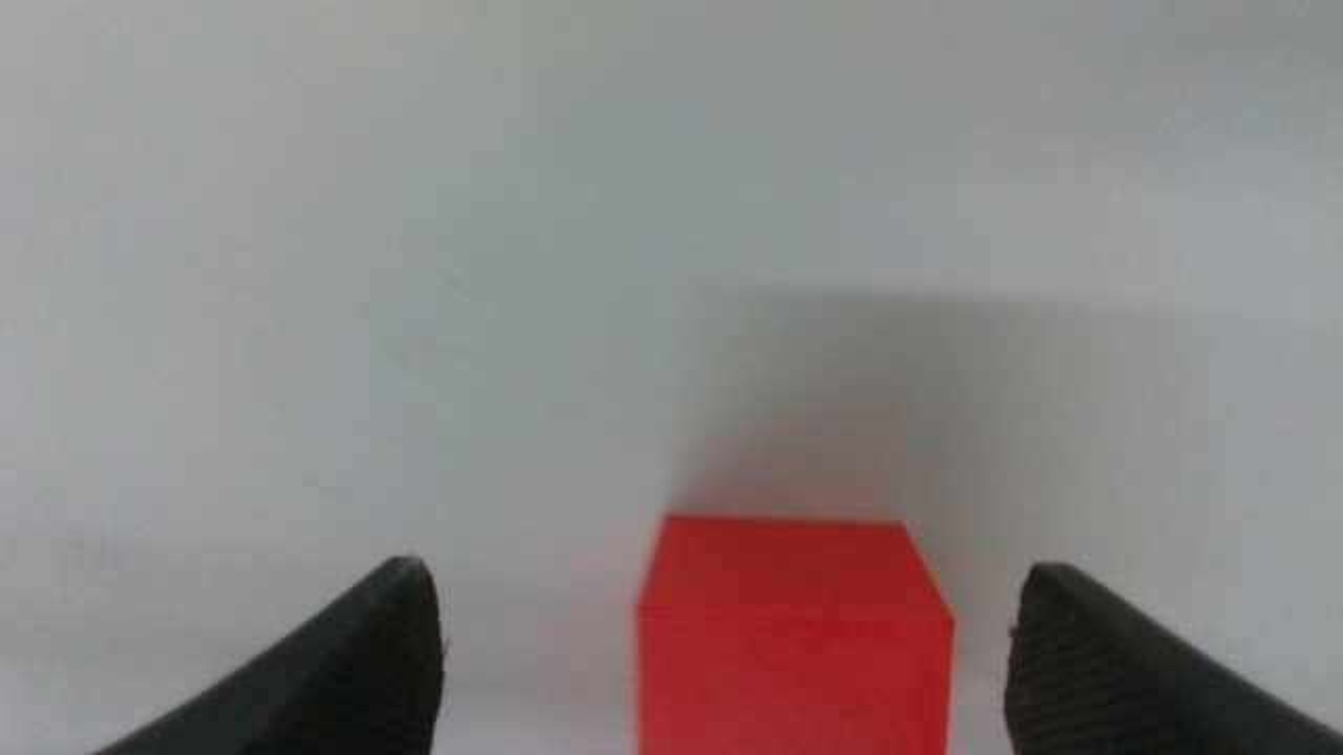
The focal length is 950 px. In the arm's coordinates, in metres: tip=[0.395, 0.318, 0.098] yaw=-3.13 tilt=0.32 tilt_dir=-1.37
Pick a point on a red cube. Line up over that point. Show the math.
Red cube: pixel (794, 617)
Where the gripper would land: (720, 572)
Offset right in the image ~ 0.012 m
Offset up in the image ~ -0.005 m
Image right, in the arm's axes = (cos(yaw), sin(yaw)) = (cos(-3.13), sin(-3.13)) = (-1.000, -0.012)
Image up, in the arm's axes = (-sin(yaw), cos(yaw)) = (0.012, -1.000)
Move = offset right * image right + offset up * image up = 0.012 * (-1.000, -0.012) + (-0.005) * (0.012, -1.000) = (-0.012, 0.005) m
Goal = tip + move = (0.395, 0.318) + (-0.012, 0.005) = (0.383, 0.323) m
Distance to move = sqrt((-0.012)**2 + 0.005**2) = 0.013 m
Lined up already (within 0.02 m)? 0.013 < 0.02, so yes
